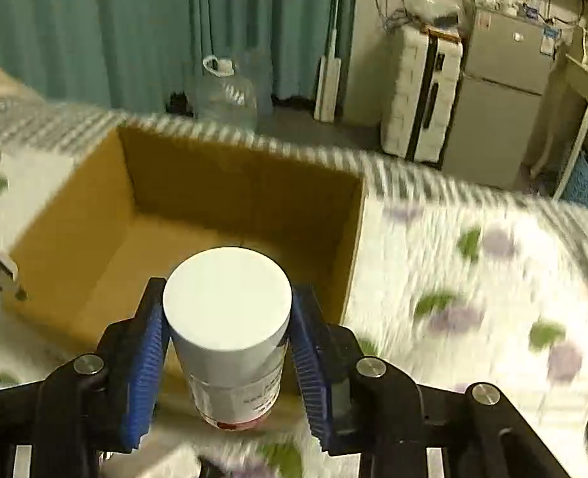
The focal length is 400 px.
> nearer the camera? the point at (442,170) or the point at (327,229)
the point at (327,229)
> I want to know how far the point at (65,202) is from the camera. (in centimeters)
25.7 centimeters
> In terms of distance to the camera, which is greater: the point at (256,159) or the point at (72,66)?
the point at (72,66)
> the point at (304,36) or the point at (506,365) nearer to camera
the point at (506,365)
